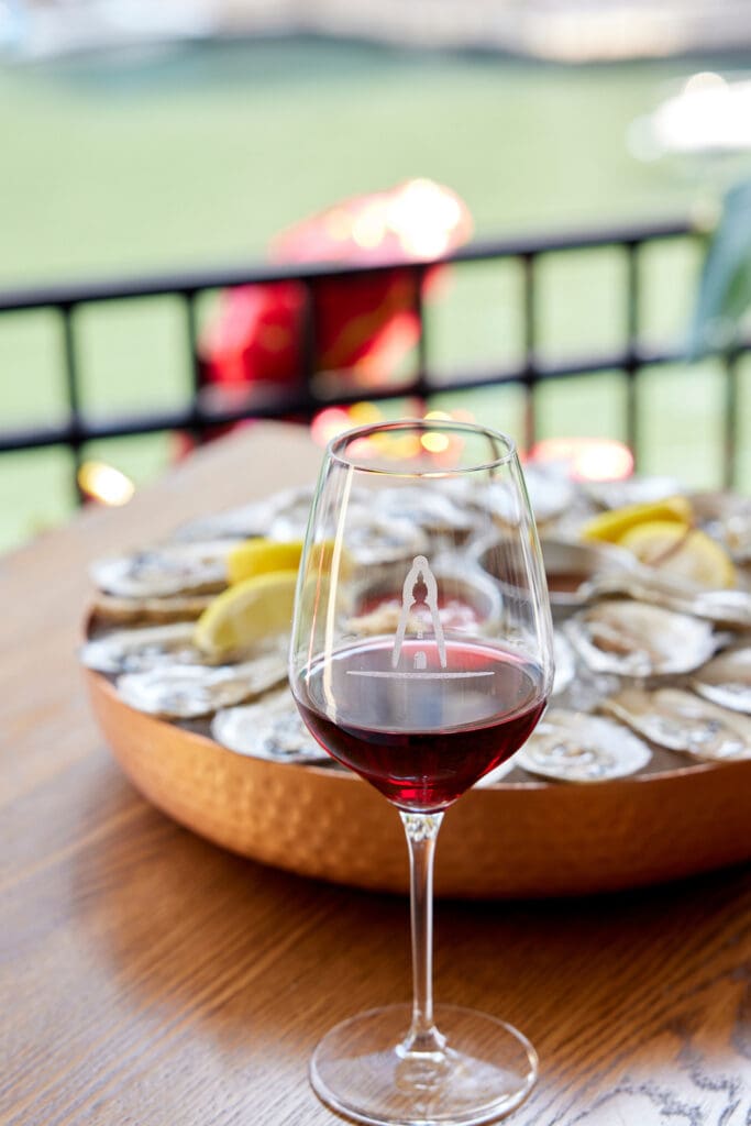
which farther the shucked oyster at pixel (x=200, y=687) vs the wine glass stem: The shucked oyster.
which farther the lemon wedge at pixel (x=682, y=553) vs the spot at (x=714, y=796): The lemon wedge at pixel (x=682, y=553).
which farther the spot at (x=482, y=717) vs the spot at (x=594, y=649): The spot at (x=594, y=649).
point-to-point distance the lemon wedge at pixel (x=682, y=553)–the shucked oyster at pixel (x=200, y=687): 293 mm.
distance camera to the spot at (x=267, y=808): 822 mm.
